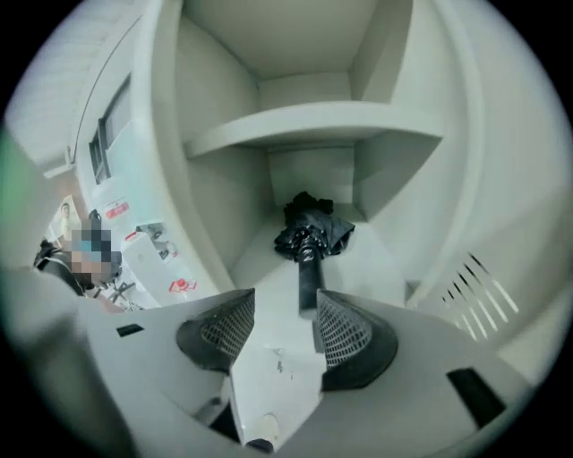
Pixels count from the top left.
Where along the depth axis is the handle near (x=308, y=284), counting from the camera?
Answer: 14.4 cm
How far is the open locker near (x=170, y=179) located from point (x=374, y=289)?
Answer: 25.8 cm
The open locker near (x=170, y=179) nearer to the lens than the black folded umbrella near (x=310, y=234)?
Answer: yes
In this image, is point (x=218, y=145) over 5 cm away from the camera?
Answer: yes
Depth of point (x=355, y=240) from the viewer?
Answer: 26.1 cm
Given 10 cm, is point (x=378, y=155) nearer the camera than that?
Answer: no
